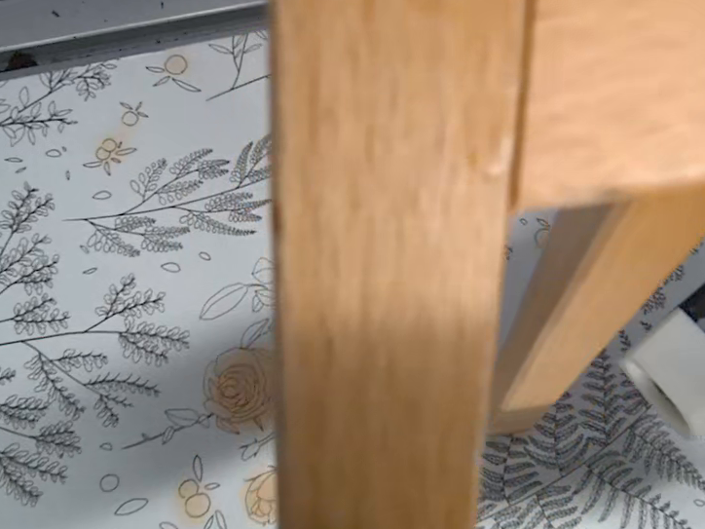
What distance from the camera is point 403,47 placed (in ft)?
0.14

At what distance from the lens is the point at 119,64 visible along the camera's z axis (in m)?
0.26

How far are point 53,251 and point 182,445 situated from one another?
0.08 meters

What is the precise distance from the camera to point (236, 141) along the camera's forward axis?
0.26m

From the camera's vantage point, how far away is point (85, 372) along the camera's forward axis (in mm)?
246

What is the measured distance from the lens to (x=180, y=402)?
0.825 ft

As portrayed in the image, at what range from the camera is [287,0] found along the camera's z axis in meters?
0.04

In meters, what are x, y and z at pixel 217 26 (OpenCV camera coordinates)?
(-0.057, -0.095, 0.272)

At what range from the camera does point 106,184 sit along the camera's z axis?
0.830ft

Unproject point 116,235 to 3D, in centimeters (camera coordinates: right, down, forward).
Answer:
(-9.0, -1.1, 25.2)

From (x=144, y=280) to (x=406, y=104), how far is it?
225mm

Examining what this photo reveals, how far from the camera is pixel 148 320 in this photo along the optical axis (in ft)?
0.83

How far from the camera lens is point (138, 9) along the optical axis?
27.4 centimetres

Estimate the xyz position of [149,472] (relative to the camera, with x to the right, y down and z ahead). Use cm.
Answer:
(-7.4, 7.0, 24.7)
